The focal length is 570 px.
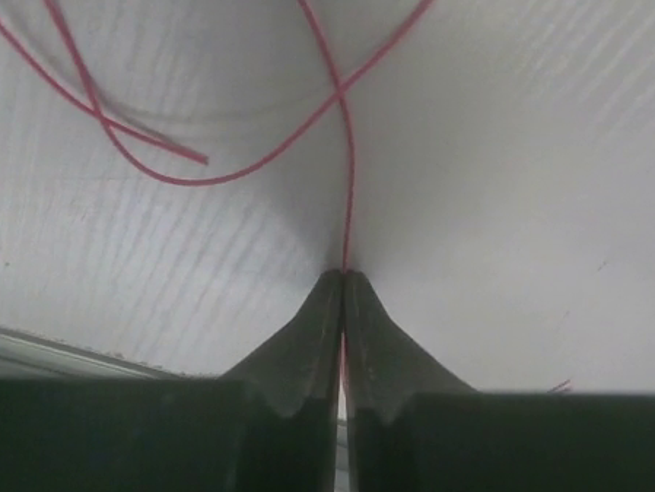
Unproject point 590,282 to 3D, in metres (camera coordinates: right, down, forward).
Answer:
(0.073, 0.010, 0.156)

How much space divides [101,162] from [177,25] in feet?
0.120

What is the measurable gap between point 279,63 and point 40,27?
0.152ft

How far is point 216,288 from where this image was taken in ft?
0.496

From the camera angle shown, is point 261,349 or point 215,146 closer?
point 261,349

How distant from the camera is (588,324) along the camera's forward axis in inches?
6.57

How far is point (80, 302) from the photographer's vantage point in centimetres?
15.2

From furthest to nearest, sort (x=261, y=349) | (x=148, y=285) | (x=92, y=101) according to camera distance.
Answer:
(x=148, y=285) → (x=92, y=101) → (x=261, y=349)

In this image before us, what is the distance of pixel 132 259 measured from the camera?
144mm

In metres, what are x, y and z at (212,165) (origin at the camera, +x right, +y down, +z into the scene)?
(-0.026, -0.018, 0.129)

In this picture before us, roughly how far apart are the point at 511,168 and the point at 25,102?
10.8cm

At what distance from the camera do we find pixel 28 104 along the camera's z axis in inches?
4.65

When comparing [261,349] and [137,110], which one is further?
[137,110]

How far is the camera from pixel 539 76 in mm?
119

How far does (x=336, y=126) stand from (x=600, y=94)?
2.32 inches

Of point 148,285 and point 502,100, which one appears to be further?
point 148,285

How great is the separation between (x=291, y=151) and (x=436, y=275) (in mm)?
53

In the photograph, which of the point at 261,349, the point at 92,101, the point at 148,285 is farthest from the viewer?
the point at 148,285

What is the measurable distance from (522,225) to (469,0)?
0.059 meters

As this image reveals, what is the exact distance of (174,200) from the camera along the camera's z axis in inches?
5.28

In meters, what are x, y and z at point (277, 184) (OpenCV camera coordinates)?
(-0.011, -0.014, 0.133)

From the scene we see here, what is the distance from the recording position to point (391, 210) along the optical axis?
0.139 m

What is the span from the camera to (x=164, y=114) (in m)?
0.121
